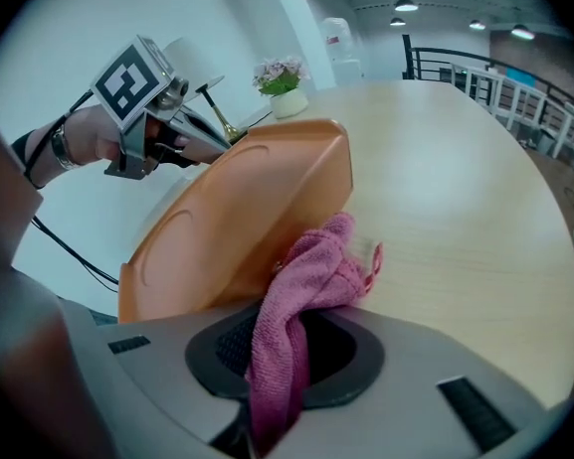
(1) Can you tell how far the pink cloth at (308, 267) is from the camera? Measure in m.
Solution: I'd estimate 0.081m.
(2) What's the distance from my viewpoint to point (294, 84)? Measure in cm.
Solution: I'd estimate 34.7cm.
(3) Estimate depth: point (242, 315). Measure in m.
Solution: Somewhere near 0.074m.
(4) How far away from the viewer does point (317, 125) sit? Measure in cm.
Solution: Maybe 11.8cm.
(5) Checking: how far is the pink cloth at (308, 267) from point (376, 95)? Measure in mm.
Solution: I'd say 533mm.
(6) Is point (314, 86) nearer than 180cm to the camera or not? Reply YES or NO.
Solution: YES
